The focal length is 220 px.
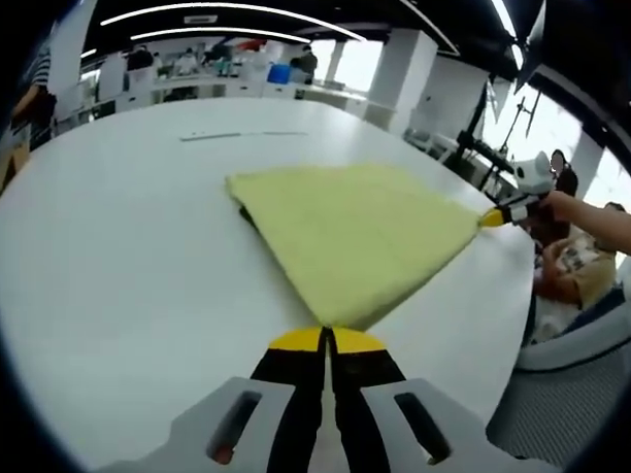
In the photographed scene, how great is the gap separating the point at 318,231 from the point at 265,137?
0.300 metres

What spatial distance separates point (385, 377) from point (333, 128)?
25.14 inches

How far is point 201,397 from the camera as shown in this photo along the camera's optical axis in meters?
0.088

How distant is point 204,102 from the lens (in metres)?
0.645

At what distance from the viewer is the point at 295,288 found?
0.161m

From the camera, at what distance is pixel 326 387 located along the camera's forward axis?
109 millimetres

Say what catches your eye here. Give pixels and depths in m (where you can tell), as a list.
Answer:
- grey chair [570,400]
- white table [121,271]
- yellow-green garment [357,235]: 0.222 m

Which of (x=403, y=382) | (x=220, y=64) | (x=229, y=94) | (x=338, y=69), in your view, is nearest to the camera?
(x=403, y=382)

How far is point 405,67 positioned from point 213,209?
4.235 m

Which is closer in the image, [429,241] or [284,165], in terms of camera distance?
[429,241]

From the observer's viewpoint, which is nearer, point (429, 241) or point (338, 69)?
point (429, 241)

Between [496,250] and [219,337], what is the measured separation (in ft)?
1.337

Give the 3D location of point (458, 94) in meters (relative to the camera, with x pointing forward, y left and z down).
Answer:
(2.959, -2.783, -2.840)

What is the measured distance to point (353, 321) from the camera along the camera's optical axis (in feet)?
0.475

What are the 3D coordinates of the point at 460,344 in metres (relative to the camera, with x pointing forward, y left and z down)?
(0.143, -0.125, 0.095)

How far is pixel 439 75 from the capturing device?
3080 millimetres

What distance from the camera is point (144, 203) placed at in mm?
196

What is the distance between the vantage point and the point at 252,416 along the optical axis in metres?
0.046
